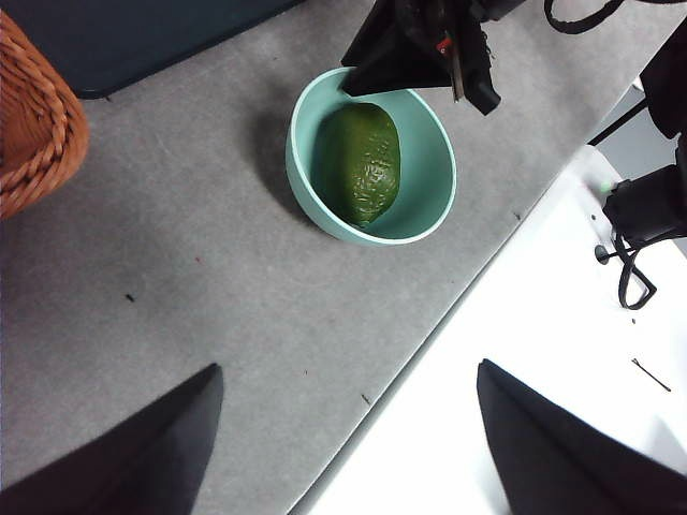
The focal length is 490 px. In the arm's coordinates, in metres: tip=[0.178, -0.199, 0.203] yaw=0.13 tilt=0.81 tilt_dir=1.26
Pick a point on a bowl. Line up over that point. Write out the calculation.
Bowl: pixel (419, 193)
Spot straight below the gripper: (223, 411)
Error right in the picture ~ 0.121 m
Error up in the picture ~ 0.151 m
Picture right, in the arm's axes = (cos(yaw), sin(yaw)) = (cos(0.13), sin(0.13)) = (0.992, 0.130)
Picture up, in the arm's axes = (-sin(yaw), cos(yaw)) = (-0.130, 0.992)
Move = error right * picture right + error up * picture up = 0.121 * (0.992, 0.130) + 0.151 * (-0.130, 0.992) = (0.100, 0.166) m
New position = tip + move = (0.178, -0.199) + (0.100, 0.166) = (0.278, -0.033) m
Length of the move = sqrt(0.100**2 + 0.166**2) = 0.194 m
Lined up before moving (within 0.02 m)? 0.194 >= 0.02, so no
